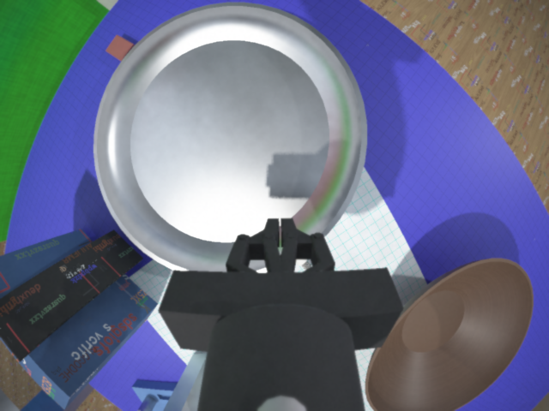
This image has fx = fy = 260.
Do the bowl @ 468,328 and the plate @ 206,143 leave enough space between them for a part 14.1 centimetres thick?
No

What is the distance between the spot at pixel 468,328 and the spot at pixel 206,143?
37.5 centimetres

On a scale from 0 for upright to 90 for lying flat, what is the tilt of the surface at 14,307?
12°

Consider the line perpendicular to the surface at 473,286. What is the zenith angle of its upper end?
43°

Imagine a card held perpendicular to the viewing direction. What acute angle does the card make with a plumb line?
81°

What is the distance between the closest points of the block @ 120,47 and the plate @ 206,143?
2.7 centimetres

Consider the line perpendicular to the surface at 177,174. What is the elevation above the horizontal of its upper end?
90°

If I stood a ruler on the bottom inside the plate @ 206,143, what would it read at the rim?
3.0 centimetres

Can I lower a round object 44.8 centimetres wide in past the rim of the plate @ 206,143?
No

